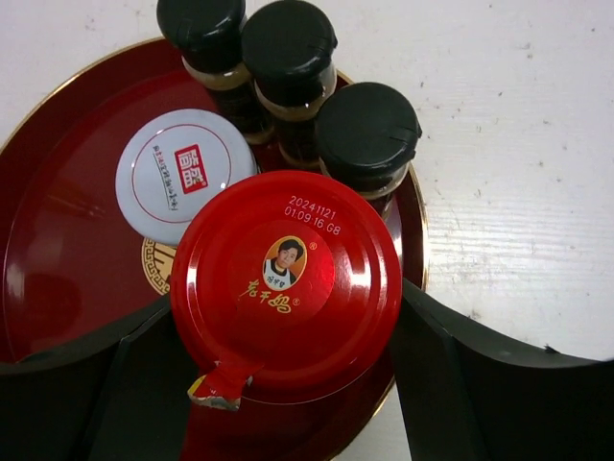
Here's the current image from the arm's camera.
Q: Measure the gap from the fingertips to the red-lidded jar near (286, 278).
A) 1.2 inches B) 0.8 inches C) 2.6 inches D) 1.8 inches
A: D) 1.8 inches
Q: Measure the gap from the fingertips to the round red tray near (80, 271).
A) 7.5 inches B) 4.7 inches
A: A) 7.5 inches
